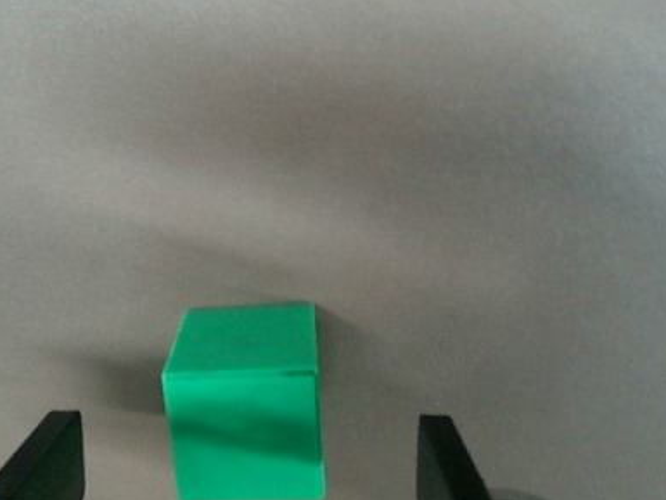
If you stretched a string from the spot at pixel (x=279, y=272) straight to the spot at pixel (x=170, y=108), how long would it be? In metres, please.
=> 0.049 m
Depth-wise, which is further back, the spot at pixel (x=426, y=492) or the spot at pixel (x=279, y=272)?
=> The spot at pixel (x=279, y=272)
How far into the scene is the spot at pixel (x=397, y=314), counting from the camera? In metres, please.
=> 0.175 m
For this image, determine the depth of the spot at pixel (x=170, y=108). In metres, please.
=> 0.156 m
How far into the scene is the spot at pixel (x=561, y=68), counting from the camera? In metres, please.
=> 0.156 m
Report the depth value at the spot at pixel (x=272, y=76). In metres, please.
=> 0.154 m
So how far is the spot at pixel (x=272, y=76) from the spot at pixel (x=606, y=236)? In metres, please.
=> 0.091 m
I want to know how far the spot at pixel (x=426, y=492) is from the spot at pixel (x=397, y=314). In metres, please.
=> 0.046 m
